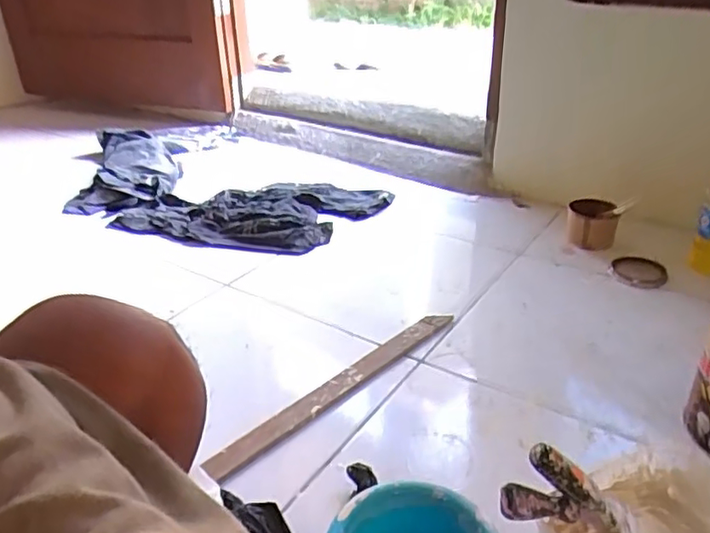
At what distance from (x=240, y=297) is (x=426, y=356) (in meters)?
0.348

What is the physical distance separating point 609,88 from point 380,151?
1.984ft

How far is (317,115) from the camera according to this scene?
1895 mm

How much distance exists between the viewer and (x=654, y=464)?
2.115 feet

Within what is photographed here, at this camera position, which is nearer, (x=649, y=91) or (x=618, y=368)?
(x=618, y=368)

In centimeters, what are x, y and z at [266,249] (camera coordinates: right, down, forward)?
(-18.2, -3.4, 122.9)

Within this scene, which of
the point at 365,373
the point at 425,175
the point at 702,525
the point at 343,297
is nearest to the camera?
the point at 702,525

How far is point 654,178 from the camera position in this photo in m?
1.402

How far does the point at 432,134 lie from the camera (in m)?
1.654

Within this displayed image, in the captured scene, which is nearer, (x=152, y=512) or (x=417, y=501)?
(x=152, y=512)

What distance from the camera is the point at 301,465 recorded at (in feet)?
2.378

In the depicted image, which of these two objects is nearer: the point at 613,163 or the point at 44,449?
the point at 44,449

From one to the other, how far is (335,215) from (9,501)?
3.894 ft

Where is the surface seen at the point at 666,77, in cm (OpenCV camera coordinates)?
(71.0, -43.2, 137.4)

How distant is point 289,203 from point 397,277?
33.5 centimetres

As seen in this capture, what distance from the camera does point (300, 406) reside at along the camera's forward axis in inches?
31.57

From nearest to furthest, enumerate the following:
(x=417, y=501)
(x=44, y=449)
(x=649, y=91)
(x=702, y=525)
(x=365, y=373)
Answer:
1. (x=44, y=449)
2. (x=417, y=501)
3. (x=702, y=525)
4. (x=365, y=373)
5. (x=649, y=91)

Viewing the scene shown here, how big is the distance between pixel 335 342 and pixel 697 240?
70.3cm

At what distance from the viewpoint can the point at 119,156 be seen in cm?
161.6

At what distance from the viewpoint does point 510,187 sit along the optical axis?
1.435 metres

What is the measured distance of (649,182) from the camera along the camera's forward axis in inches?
54.83

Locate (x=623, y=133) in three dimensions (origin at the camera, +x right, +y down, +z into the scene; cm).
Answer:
(62.5, -31.0, 140.1)

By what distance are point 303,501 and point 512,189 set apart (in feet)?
3.195
